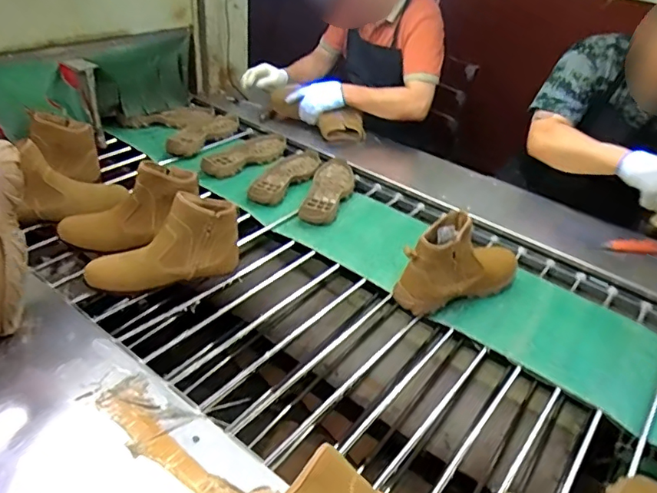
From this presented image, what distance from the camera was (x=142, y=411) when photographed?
734 mm

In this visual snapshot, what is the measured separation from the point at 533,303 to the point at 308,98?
885mm

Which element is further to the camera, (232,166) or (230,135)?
(230,135)

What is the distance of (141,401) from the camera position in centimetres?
74.5

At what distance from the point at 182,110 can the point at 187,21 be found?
0.275 metres

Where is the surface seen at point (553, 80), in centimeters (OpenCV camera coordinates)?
(59.0, -43.7, 132.9)

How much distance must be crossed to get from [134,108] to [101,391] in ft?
3.261

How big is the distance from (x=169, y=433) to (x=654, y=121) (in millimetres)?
1336

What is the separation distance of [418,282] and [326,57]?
48.26 inches

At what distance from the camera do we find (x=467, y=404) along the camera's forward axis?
3.978 ft

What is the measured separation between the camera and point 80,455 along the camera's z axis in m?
0.674

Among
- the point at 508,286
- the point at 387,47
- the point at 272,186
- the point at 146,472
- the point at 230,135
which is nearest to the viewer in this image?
the point at 146,472

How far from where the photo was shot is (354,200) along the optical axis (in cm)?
129.5

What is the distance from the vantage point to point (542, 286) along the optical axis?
1116 millimetres

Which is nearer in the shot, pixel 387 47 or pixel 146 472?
pixel 146 472

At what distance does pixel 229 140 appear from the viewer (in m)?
1.506

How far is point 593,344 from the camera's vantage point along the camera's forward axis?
0.995 m

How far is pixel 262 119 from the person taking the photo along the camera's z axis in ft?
5.199

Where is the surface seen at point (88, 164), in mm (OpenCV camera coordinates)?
(-560, -191, 1198)

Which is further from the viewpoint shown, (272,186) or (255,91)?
(255,91)

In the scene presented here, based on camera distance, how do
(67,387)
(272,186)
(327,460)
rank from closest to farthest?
(327,460) → (67,387) → (272,186)

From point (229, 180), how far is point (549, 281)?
81.8 cm

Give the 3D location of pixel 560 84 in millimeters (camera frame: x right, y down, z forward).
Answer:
(601, -419, 1310)
